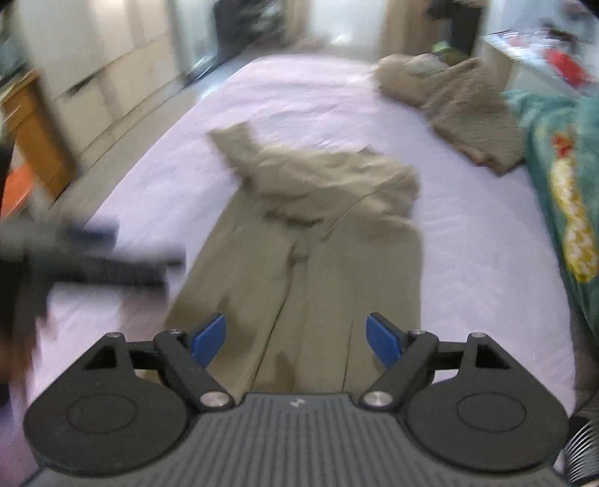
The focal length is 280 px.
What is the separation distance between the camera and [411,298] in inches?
10.52

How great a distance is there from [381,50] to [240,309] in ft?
9.949

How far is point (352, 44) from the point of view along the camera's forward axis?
234.4cm

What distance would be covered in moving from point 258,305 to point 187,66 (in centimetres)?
222.3

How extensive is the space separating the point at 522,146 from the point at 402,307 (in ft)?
1.566

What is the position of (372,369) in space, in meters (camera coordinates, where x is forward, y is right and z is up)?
(0.252, 0.073, -0.115)

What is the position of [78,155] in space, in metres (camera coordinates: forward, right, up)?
(1.165, -1.271, 0.563)

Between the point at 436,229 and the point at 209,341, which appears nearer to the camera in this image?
the point at 209,341

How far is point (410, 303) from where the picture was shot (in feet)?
0.872

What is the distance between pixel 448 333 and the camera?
0.274 m

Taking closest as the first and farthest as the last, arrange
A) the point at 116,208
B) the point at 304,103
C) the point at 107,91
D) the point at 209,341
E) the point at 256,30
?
the point at 209,341
the point at 116,208
the point at 304,103
the point at 107,91
the point at 256,30

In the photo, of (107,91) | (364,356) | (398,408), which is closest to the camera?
(398,408)

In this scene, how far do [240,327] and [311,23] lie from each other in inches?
127.06

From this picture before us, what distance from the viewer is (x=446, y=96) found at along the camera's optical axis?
0.439 m

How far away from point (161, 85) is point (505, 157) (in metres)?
2.063

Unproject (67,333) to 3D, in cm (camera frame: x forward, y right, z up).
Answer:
(26.8, -31.2, -10.9)

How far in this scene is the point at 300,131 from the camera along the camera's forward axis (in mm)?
460

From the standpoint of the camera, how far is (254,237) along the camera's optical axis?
0.329 m

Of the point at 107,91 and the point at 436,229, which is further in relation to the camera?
the point at 107,91

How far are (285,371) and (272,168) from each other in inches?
8.67

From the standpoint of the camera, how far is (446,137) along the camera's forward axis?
1.519 feet

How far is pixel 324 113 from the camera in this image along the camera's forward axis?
49.7cm

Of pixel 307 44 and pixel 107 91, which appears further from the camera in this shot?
pixel 307 44
